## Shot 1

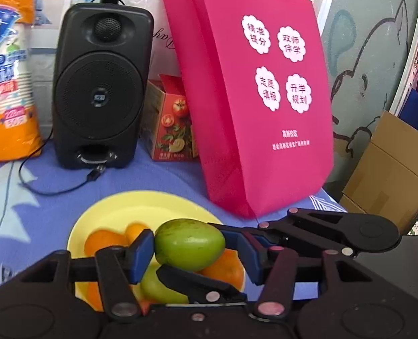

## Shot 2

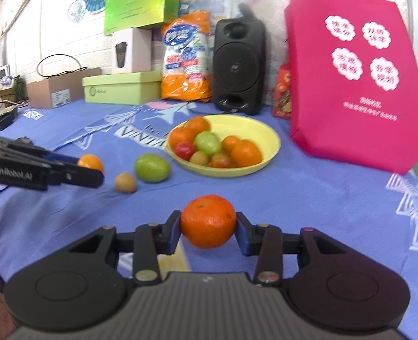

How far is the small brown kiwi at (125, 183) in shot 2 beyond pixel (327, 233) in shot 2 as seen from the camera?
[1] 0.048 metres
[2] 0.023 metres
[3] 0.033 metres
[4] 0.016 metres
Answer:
[1]
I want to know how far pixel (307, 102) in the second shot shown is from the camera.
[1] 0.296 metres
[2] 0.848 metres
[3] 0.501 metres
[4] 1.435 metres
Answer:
[1]
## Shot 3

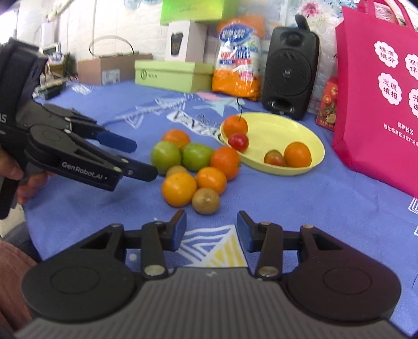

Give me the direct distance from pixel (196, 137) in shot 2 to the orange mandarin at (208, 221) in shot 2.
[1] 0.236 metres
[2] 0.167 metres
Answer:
[1]
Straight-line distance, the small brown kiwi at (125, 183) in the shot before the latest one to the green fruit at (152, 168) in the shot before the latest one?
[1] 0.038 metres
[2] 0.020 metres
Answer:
[1]
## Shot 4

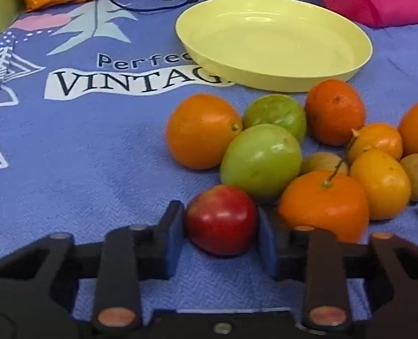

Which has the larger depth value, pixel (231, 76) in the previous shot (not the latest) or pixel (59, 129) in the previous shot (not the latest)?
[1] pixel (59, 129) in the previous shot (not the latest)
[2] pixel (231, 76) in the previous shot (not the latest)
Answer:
[2]
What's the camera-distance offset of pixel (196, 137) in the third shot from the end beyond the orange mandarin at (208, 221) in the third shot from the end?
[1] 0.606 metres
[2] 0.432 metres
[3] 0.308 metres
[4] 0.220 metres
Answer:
[4]
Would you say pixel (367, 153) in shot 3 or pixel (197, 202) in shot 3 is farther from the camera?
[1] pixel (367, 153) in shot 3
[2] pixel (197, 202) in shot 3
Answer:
[1]
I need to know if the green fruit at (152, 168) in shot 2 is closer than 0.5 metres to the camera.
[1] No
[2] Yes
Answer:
[2]
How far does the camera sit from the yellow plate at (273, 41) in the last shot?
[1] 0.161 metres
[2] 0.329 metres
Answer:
[2]
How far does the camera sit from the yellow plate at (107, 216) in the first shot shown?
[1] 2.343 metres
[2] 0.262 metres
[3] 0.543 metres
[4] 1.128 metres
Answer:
[2]
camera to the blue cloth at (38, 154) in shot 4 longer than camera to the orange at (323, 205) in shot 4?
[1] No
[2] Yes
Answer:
[2]
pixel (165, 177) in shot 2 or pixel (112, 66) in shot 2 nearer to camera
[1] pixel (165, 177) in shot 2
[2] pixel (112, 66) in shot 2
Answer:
[1]
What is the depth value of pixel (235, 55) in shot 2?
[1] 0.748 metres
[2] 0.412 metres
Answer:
[2]
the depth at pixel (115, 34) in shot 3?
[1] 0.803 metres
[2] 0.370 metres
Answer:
[1]
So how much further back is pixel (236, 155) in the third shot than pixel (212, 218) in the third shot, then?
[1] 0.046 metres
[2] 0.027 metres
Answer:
[1]
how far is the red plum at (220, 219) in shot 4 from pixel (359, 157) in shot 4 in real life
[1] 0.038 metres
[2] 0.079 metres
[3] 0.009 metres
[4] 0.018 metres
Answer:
[2]
